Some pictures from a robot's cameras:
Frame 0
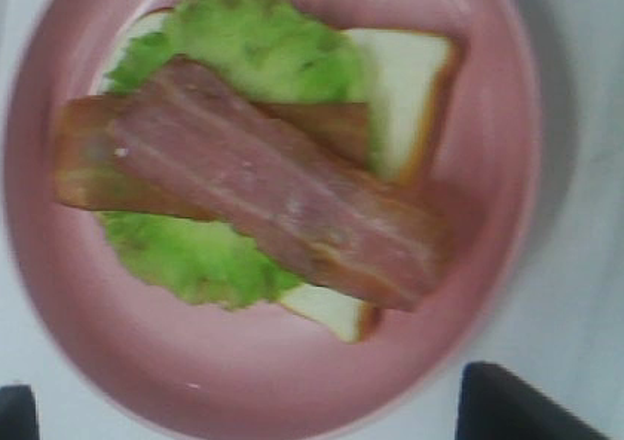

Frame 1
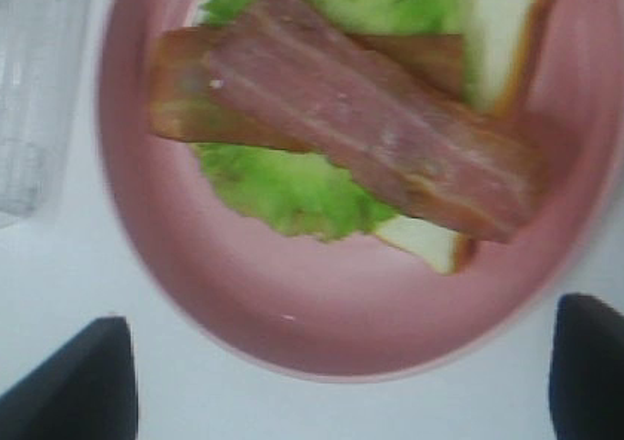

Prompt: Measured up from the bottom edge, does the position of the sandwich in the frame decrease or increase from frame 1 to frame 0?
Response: Decrease.

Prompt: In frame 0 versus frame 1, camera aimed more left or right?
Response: Right.

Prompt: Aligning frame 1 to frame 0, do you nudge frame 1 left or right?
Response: Left.

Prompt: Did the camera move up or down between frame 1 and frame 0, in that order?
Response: Up.

